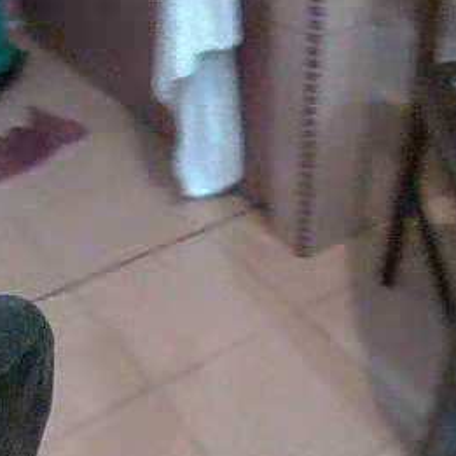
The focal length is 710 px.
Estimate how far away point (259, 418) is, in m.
0.99
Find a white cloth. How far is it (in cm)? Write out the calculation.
Position in the image: (200, 37)
Edges: (158, 39), (241, 39)
Size in the image = 241 - 158 = 83 px
True size ~ 13.5 cm
Distance from the camera = focal length * true size / size in the image = 710 * 13.5 / 83 = 115.5 cm
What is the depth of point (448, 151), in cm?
76.4
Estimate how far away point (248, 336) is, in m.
1.10
